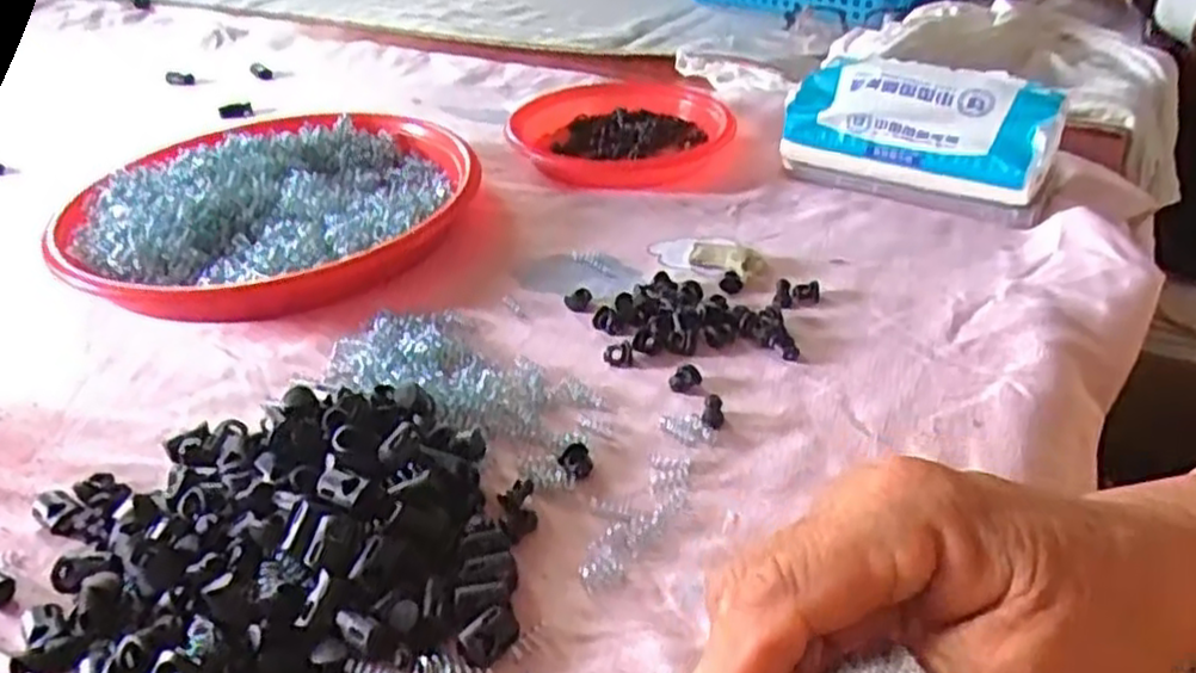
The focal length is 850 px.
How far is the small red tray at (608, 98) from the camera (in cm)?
67.1
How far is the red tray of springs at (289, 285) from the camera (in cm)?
55.1
